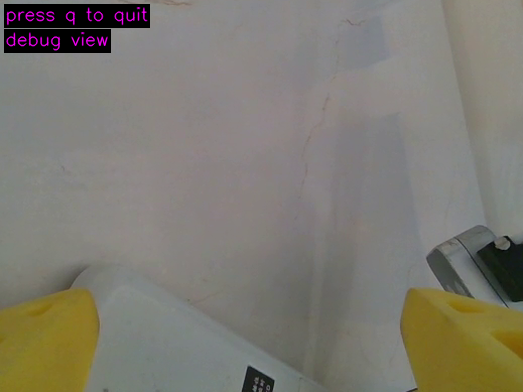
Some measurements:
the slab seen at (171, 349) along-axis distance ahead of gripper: 0.9 cm
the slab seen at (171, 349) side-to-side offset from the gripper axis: 2.2 cm left
